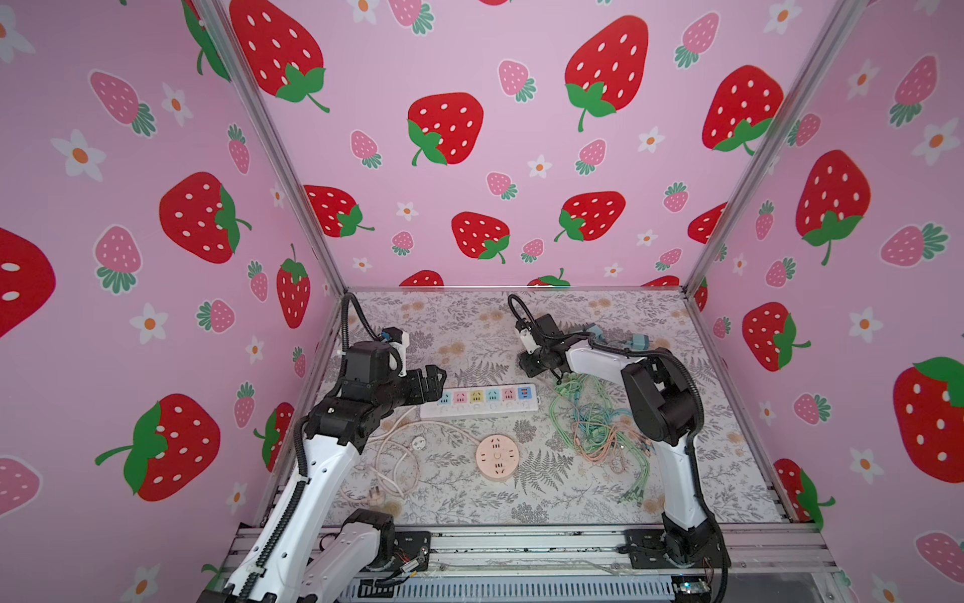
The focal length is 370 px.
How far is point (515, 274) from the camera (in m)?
1.239
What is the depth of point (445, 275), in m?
1.249
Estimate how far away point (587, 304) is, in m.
1.206
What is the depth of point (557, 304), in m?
1.202
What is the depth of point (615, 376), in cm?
64.8
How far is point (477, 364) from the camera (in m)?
1.055
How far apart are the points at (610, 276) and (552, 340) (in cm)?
52.4
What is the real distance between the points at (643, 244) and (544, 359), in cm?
55.4
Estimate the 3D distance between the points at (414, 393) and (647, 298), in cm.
87.8
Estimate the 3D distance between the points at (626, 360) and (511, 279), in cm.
69.5
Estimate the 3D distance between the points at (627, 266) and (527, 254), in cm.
33.8
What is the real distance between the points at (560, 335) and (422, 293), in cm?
57.2
